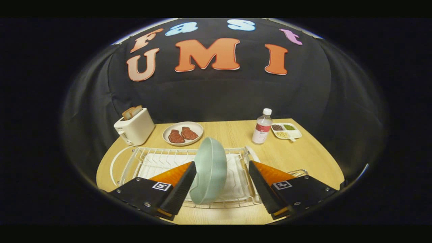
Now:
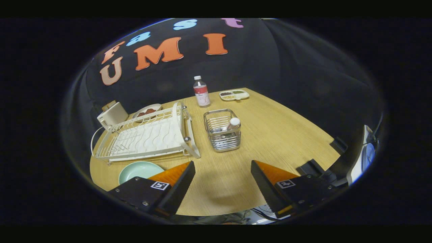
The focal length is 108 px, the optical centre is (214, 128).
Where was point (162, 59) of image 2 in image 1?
[212, 64]
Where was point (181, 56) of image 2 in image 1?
[237, 66]
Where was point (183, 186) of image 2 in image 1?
on the gripper
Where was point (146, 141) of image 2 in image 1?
hidden
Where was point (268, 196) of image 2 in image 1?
on the gripper
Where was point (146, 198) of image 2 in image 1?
on the gripper
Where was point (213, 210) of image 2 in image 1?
out of view
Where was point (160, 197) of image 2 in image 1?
on the gripper
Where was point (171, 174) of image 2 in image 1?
on the gripper
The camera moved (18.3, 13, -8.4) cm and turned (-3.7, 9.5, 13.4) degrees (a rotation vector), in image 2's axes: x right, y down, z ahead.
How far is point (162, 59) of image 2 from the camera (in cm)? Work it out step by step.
In image 1: (212, 64)
Lens distortion: too large to triangulate
Estimated depth ≈ 49.5 cm
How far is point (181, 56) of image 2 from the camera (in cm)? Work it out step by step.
In image 1: (237, 66)
Lens distortion: too large to triangulate
Estimated depth ≈ 52.8 cm
